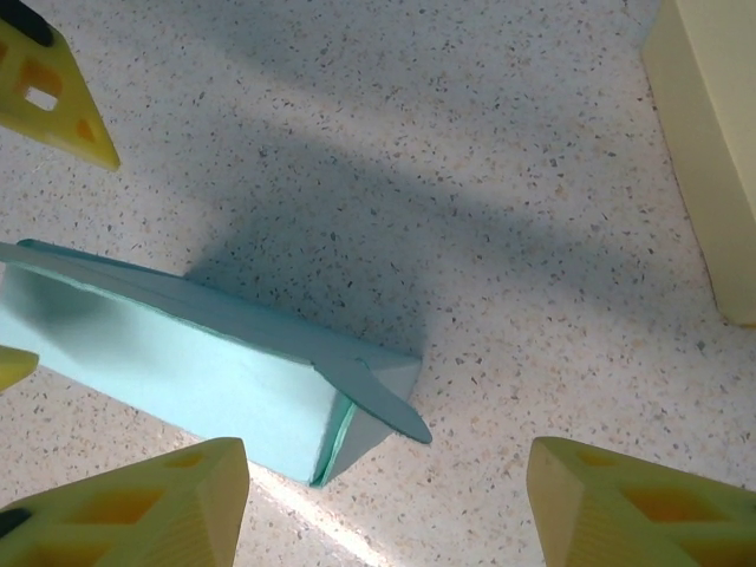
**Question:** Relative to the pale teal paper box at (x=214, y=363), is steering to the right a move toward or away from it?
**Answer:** away from

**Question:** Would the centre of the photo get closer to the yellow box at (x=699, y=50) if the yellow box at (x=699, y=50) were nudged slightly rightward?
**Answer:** no

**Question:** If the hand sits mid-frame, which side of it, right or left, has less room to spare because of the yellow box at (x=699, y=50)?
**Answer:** right

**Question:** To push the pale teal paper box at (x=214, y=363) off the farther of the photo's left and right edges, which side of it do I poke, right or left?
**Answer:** left

